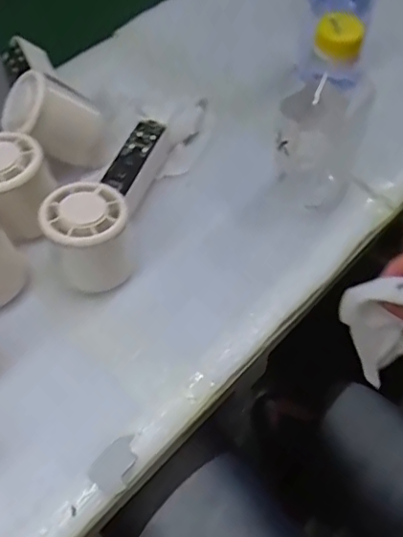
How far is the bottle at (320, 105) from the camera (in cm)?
41.8
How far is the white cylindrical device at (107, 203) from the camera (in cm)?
42.7
